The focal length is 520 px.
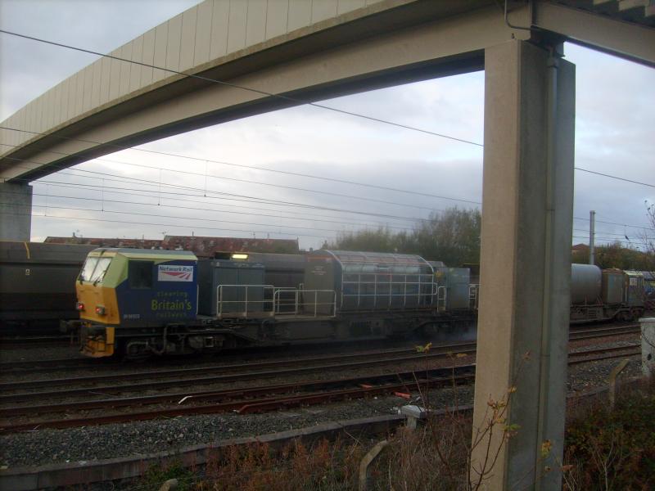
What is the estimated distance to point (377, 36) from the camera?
8.25m

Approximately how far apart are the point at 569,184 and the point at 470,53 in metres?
2.14

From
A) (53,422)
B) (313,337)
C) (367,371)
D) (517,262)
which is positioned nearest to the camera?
(517,262)

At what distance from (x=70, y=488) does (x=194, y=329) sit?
8961 mm

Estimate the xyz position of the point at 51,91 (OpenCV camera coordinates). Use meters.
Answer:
(-10.39, -5.80, 19.56)

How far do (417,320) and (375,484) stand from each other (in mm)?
14150

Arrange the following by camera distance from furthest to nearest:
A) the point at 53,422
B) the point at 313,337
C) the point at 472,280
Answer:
the point at 472,280
the point at 313,337
the point at 53,422

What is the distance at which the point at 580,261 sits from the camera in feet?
142

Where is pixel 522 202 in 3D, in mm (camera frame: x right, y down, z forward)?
(1972, -434, 5254)

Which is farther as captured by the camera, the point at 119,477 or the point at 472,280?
the point at 472,280

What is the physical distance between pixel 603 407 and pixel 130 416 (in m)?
7.54

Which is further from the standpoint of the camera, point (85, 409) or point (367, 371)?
point (367, 371)

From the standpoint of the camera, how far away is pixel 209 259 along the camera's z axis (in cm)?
1641

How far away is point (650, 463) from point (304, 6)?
8.46 meters

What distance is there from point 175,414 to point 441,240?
86.7ft

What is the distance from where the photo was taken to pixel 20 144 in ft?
69.2

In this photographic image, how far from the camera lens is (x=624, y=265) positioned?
1537 inches

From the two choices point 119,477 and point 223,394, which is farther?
point 223,394

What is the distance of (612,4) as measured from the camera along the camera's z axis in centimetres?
478

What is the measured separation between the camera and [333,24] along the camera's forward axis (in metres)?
8.38

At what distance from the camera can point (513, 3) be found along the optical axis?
568cm

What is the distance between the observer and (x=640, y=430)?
6.77 m

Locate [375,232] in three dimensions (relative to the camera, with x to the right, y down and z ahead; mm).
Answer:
(2878, -763, 31266)
